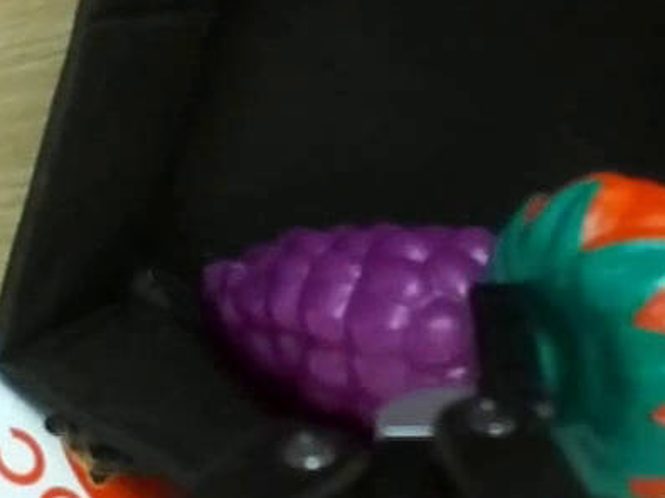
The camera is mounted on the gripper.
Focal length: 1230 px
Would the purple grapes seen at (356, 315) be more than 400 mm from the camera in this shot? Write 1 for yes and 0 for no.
0

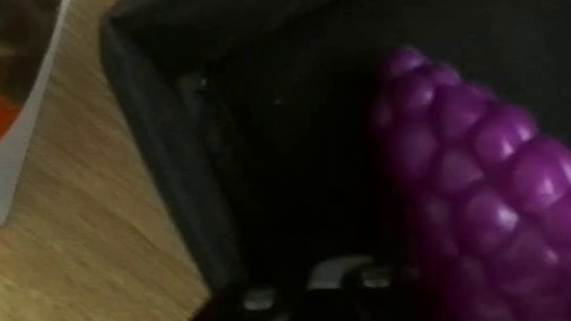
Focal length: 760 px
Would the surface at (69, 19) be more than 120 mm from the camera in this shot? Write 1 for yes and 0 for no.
1

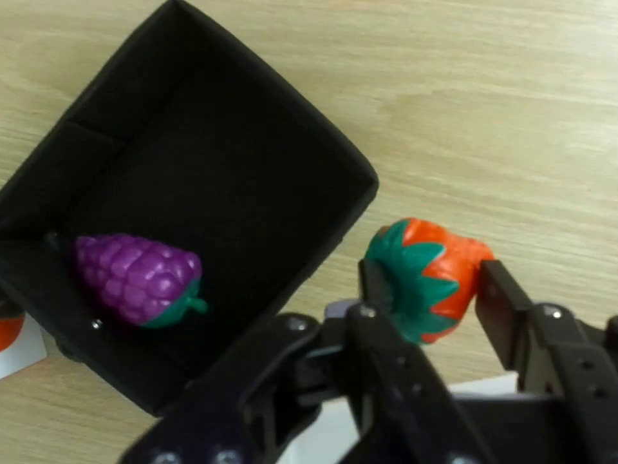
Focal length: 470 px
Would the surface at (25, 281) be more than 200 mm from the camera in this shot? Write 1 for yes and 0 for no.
1

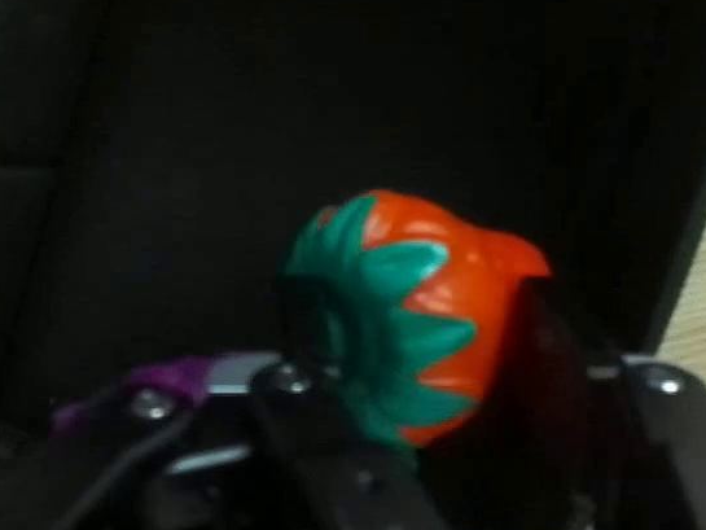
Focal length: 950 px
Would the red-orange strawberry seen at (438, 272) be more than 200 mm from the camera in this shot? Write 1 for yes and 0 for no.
0

